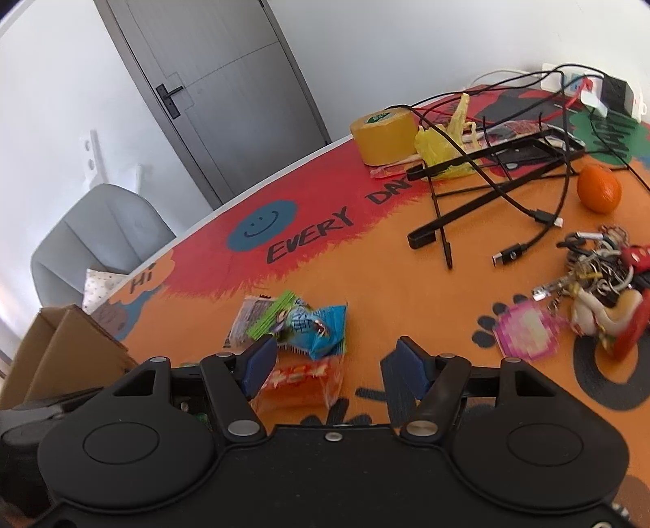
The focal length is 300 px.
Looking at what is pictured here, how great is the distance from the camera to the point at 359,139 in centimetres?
34.5

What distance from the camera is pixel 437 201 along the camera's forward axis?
26.3cm

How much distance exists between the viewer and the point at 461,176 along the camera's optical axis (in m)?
0.274

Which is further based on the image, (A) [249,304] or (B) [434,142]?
(B) [434,142]

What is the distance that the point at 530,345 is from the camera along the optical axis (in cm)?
14.1

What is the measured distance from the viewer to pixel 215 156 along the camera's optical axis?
65.00 inches

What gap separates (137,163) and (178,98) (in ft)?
1.474

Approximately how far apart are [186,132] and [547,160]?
179.0 centimetres

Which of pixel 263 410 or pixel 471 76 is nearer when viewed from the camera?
pixel 263 410

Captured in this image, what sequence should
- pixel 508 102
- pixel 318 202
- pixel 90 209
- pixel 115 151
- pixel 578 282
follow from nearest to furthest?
pixel 578 282, pixel 318 202, pixel 508 102, pixel 90 209, pixel 115 151

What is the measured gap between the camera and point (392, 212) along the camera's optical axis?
0.908 ft

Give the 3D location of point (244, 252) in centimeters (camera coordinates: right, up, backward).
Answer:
(-10.0, 1.7, -32.9)

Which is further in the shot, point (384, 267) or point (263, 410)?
point (384, 267)

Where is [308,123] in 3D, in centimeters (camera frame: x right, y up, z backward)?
(-15.7, 91.4, -177.4)

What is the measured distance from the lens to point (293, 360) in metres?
0.198

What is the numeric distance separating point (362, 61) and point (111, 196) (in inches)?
38.91

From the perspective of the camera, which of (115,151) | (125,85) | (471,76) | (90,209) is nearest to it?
(471,76)

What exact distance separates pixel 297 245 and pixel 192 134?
5.393ft

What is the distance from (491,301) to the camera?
0.569ft

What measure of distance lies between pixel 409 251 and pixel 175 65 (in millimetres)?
1798

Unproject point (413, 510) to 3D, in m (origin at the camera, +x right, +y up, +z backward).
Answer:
(0.013, -0.038, -0.035)

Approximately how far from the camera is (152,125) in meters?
1.382

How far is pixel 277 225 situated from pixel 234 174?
161.4 centimetres
